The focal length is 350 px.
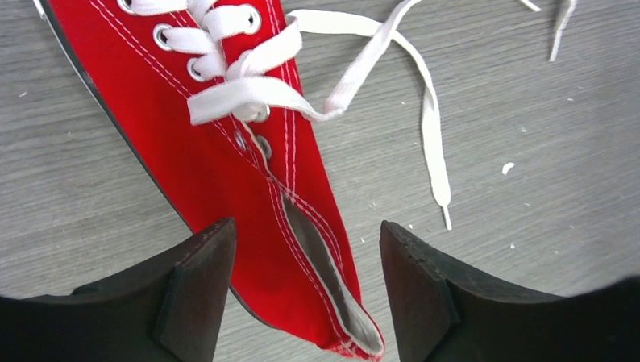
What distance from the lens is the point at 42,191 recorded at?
15.3cm

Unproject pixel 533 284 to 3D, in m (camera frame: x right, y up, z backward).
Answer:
(0.171, -0.083, -0.280)

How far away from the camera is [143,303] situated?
68 mm

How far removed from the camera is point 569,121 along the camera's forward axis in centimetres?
25.4

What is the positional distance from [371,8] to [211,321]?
0.168 metres

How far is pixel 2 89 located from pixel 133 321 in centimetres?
13.8

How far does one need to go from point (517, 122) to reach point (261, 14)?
0.194 meters

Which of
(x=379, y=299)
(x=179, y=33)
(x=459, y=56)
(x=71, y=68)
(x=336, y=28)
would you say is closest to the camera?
(x=179, y=33)

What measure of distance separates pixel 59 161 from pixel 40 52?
4.6 cm

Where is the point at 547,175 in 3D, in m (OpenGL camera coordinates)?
(0.168, 0.004, -0.258)

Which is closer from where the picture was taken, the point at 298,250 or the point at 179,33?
the point at 179,33

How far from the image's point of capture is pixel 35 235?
0.509 feet

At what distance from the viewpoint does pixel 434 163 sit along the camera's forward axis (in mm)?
221

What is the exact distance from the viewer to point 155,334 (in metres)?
0.073

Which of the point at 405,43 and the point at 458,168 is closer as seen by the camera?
the point at 405,43

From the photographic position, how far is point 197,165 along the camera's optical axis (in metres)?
0.143

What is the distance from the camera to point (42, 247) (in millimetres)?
157

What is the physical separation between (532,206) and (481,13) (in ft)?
0.471

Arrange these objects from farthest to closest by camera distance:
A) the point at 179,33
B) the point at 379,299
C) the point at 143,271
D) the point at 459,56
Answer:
the point at 379,299 → the point at 459,56 → the point at 179,33 → the point at 143,271

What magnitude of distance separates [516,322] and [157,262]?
86mm

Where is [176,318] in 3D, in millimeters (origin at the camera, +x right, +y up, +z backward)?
(-35, -34, -85)

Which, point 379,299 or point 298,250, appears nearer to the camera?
point 298,250

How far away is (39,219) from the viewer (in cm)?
15.5
